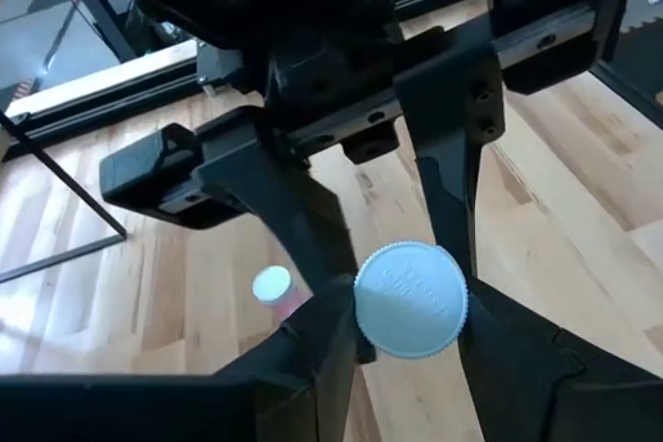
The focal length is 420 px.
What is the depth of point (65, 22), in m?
3.40
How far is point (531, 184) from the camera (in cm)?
36.2
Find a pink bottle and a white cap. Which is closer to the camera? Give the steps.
Pink bottle: pixel (276, 290), depth ≈ 27.1 cm
White cap: pixel (411, 282), depth ≈ 9.3 cm
Compare the depths: 9.3 < 27.1
Closer: white cap
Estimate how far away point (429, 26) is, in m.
0.57
